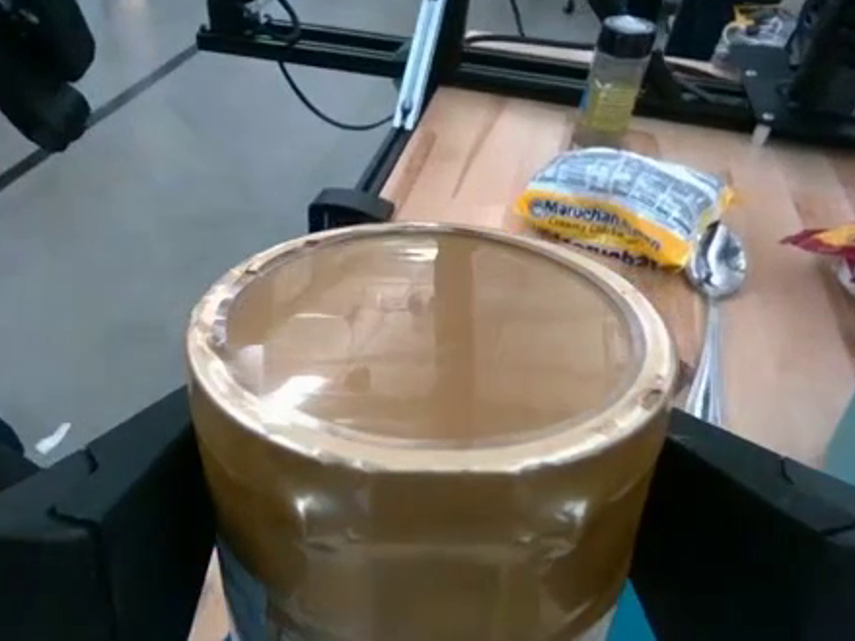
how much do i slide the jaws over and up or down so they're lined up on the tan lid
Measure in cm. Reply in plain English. Correction is 0.2 centimetres to the left and 1.6 centimetres up.
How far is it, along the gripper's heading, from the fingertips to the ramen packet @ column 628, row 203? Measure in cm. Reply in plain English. About 33.0 centimetres along the axis.
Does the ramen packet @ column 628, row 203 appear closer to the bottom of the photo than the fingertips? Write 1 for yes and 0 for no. 0.
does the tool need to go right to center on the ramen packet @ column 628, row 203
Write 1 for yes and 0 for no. 1
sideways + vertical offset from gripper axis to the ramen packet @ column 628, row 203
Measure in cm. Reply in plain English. To center the ramen packet @ column 628, row 203 on the tool axis, the gripper moves 17.8 centimetres to the right and 3.9 centimetres down.
